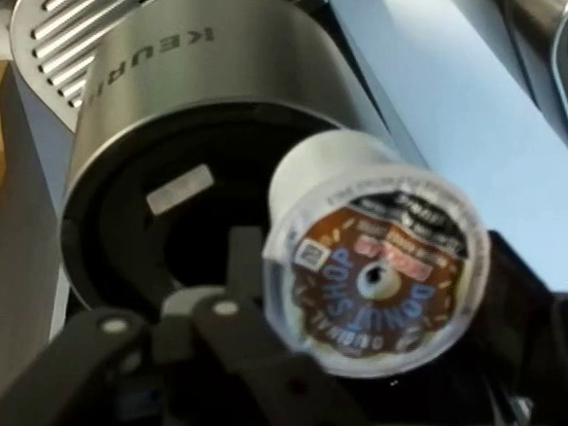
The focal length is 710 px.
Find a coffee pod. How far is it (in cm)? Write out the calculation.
Location: (375, 256)
Opposite edges: (364, 377), (387, 145)
Size in pixels = sqrt((387 - 364)**2 + (377 - 145)**2) = 233 px
Physical size ~ 5.1 cm
Distance from the camera = focal length * physical size / size in pixels = 710 * 5.1 / 233 = 15.5 cm
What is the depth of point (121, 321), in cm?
11.7
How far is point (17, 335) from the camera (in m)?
0.457
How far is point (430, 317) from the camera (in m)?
0.153
